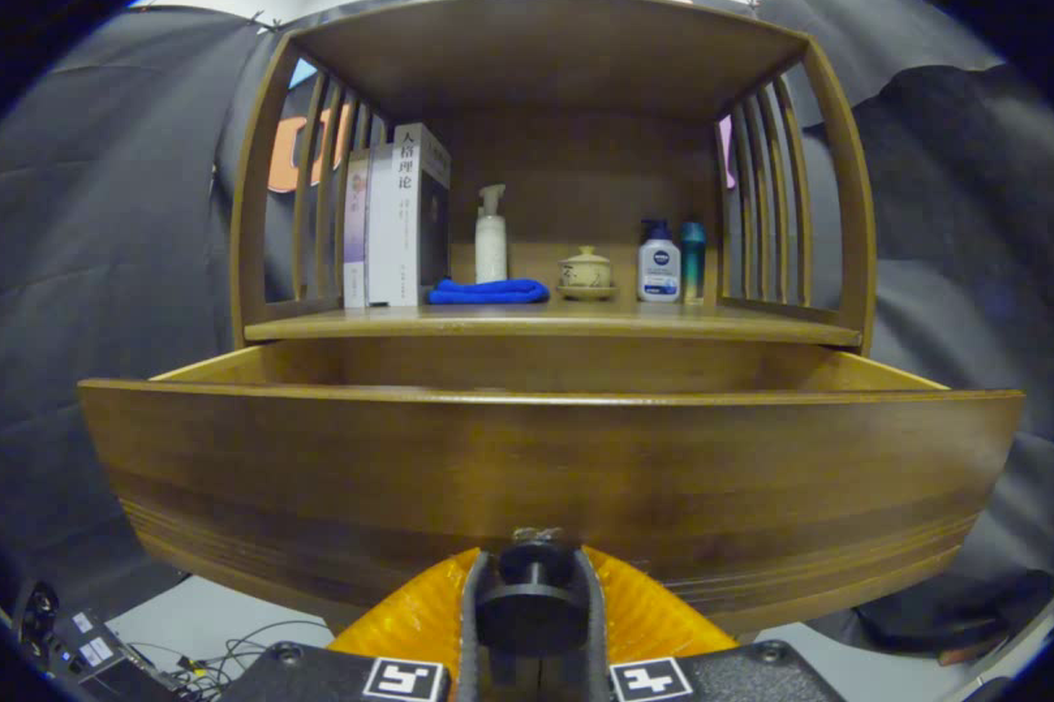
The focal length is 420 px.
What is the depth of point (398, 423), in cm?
13.6
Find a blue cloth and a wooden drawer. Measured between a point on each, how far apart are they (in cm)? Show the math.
Blue cloth: pixel (494, 292), depth ≈ 50.4 cm
Wooden drawer: pixel (771, 468), depth ≈ 13.9 cm
Gap across the image ≈ 21.9 cm
Depth gap = 50.4 − 13.9 = 36.5 cm
Distance = √(gap across the image² + depth gap²) = √(21.9² + 36.5²) = 42.6 cm
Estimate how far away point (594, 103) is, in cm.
50.7
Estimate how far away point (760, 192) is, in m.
0.433
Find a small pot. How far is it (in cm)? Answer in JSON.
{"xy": [586, 270], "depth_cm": 54.9}
